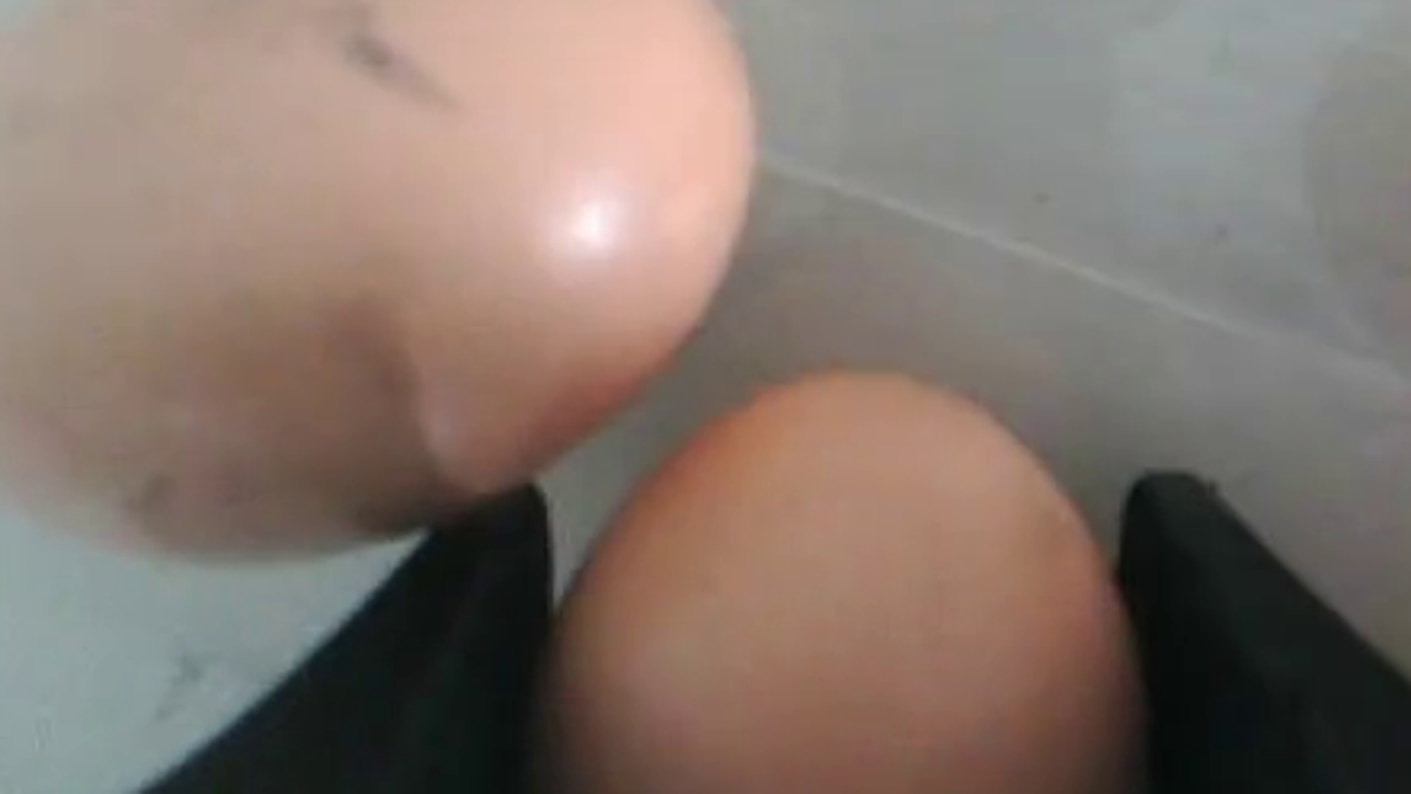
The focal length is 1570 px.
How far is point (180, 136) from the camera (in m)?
0.089
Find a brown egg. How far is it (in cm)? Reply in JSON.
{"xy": [839, 750], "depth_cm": 8.8}
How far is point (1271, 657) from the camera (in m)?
0.090
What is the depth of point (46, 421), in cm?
9.1
